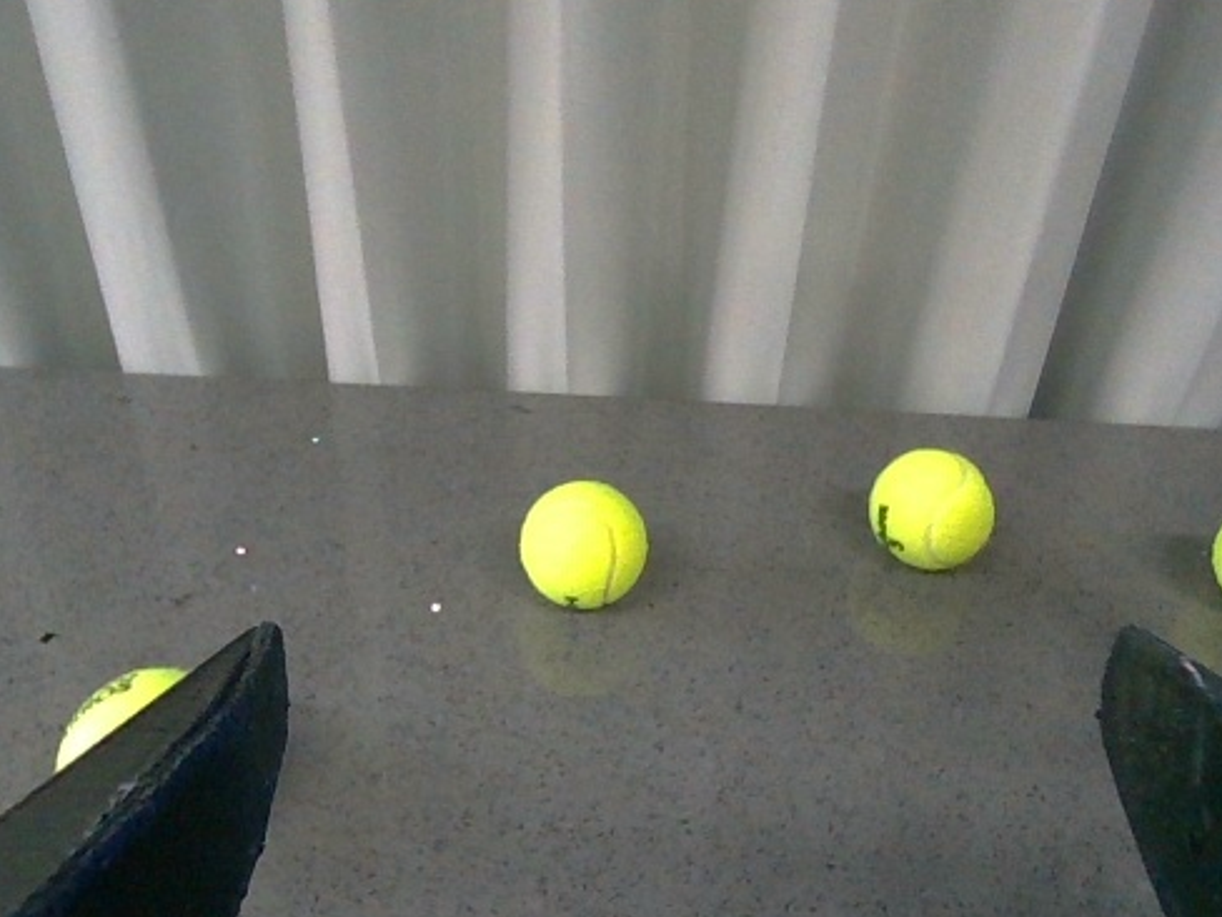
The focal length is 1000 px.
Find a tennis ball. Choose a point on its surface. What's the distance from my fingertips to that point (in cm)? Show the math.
Where the fingertips would meet: at (682, 669), depth ≈ 10.2 cm
Tennis ball: at (582, 544), depth ≈ 50.7 cm
Ahead = object depth - fingertip depth = 50.7 - 10.2 = 40.5 cm
Right of the fingertips ≈ -1.5 cm
Down from the fingertips ≈ 2.2 cm
Straight-line distance = √(ahead² + right² + down²) = √(40.5² + (-1.5)² + 2.2²) = 40.6 cm
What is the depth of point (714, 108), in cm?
65.0
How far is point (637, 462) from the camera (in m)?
0.675
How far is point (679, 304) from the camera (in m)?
0.729
